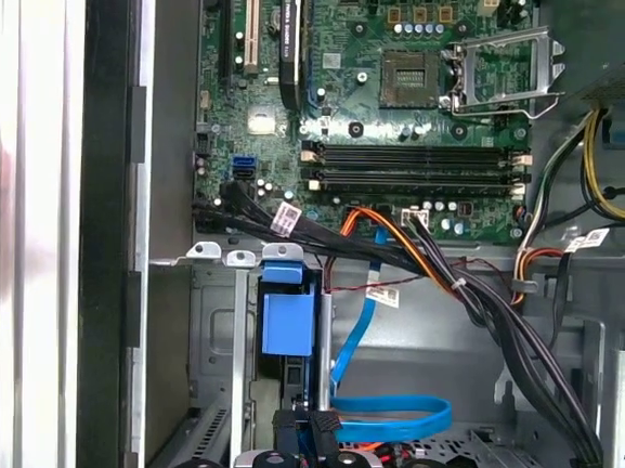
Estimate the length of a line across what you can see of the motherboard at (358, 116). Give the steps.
Real span ~ 24.5 cm
Endpoints: (198, 112), (529, 122)
Span in pixels = sqrt((529 - 198)**2 + (122 - 112)**2) = 331 px
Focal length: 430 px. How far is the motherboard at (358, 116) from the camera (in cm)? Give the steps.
Distance from the camera = focal length * real span / span in pixels = 430 * 24.5 / 331 = 31.8 cm
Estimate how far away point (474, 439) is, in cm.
31.6
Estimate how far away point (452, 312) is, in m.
0.335
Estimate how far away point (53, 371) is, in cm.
36.1
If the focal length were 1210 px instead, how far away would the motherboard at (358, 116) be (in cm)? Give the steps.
Distance from the camera = focal length * real span / span in pixels = 1210 * 24.5 / 331 = 89.6 cm
